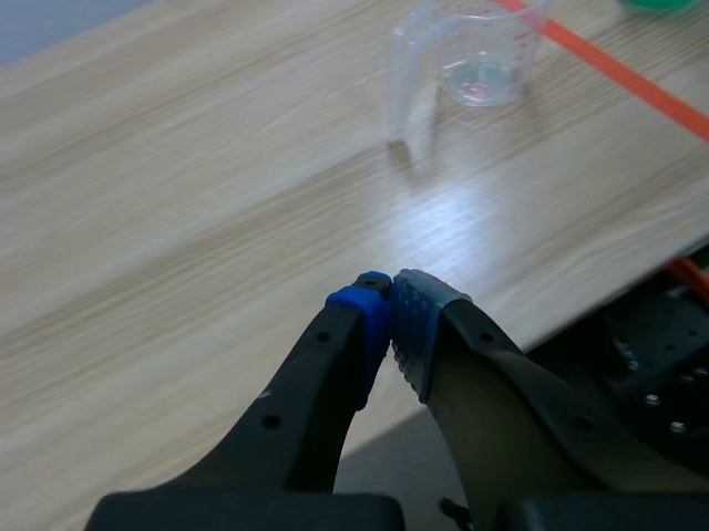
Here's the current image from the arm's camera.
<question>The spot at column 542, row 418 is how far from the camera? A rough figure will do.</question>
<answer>7 cm</answer>
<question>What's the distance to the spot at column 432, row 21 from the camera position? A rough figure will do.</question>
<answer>30 cm</answer>
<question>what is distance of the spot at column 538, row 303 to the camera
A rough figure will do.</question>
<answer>27 cm</answer>
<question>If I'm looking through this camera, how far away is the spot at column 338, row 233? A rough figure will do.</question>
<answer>32 cm</answer>
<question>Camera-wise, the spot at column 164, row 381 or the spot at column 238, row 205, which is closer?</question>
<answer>the spot at column 164, row 381</answer>
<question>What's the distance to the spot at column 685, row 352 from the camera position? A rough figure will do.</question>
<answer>44 cm</answer>
